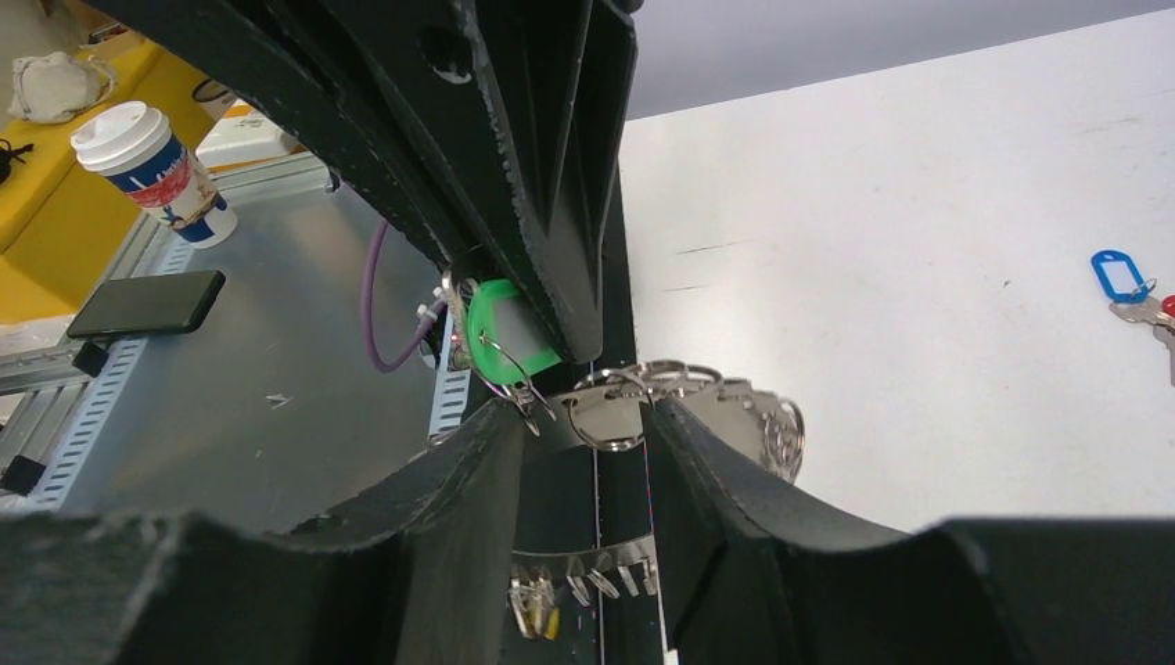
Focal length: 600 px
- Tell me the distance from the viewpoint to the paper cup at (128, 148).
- About 58 centimetres.
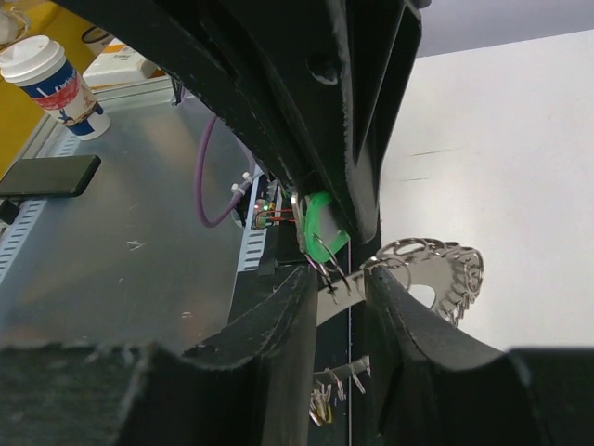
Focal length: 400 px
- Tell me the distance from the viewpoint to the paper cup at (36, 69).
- About 56 centimetres.
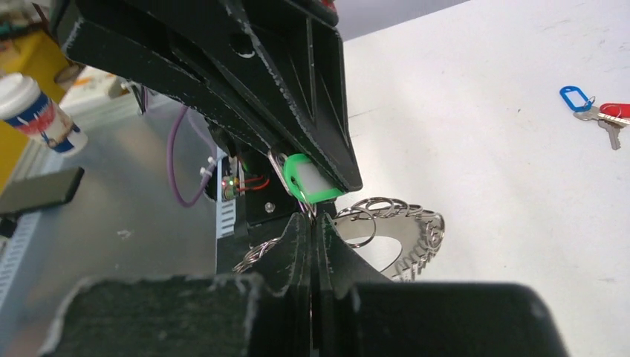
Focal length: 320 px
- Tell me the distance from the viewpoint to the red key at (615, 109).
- About 39 centimetres.
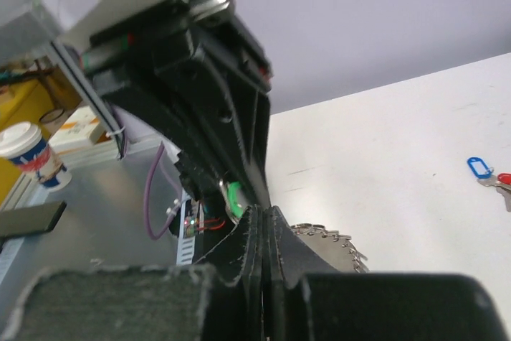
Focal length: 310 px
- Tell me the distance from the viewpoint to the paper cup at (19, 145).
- About 62 centimetres.
